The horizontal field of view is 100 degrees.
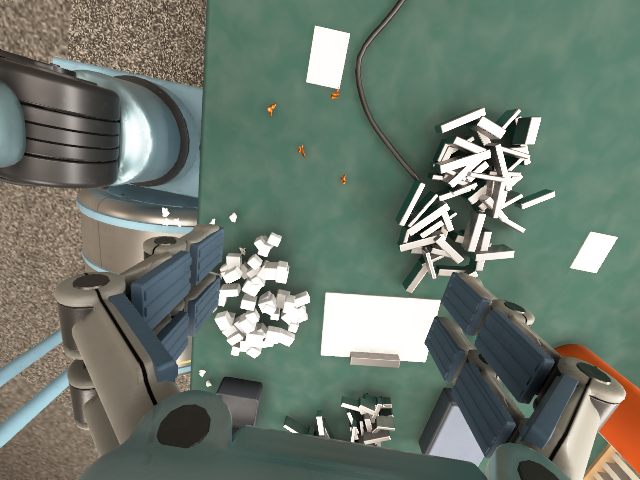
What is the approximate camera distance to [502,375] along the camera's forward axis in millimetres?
97

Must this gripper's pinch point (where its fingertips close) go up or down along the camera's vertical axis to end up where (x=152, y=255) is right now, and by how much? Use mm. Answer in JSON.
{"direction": "up", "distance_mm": 21}

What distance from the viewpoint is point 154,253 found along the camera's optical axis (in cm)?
9.9

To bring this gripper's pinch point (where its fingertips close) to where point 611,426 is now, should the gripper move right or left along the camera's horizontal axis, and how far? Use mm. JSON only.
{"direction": "right", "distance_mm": 448}

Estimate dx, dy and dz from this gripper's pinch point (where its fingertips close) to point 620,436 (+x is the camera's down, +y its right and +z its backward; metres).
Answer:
(0.270, 0.448, -0.257)

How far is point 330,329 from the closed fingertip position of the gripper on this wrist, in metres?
0.42

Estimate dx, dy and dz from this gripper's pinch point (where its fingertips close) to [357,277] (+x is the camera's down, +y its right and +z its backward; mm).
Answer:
(43, 64, -353)

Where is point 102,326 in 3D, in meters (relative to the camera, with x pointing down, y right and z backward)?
(0.021, -0.053, -0.064)

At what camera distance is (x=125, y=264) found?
22.39 inches

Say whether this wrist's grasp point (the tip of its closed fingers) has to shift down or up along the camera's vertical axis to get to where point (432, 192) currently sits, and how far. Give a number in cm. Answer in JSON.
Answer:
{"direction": "up", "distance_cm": 9.8}

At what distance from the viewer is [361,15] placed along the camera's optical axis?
367 millimetres

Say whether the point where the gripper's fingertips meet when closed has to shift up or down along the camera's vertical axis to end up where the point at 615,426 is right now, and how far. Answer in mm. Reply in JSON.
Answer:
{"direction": "down", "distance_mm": 261}

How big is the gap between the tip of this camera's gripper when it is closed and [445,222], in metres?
0.34

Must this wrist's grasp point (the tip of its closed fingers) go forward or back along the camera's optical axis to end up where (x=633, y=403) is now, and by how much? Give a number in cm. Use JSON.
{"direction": "forward", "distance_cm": 26.6}

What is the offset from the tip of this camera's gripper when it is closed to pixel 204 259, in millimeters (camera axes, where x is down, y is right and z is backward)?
(-18, -57, 29)

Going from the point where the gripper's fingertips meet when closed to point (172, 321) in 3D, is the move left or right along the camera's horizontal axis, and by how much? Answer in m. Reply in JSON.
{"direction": "left", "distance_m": 0.065}

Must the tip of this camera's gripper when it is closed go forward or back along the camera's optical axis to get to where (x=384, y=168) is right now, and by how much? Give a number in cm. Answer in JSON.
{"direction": "forward", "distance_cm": 28.7}

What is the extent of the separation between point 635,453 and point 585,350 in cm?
17.2
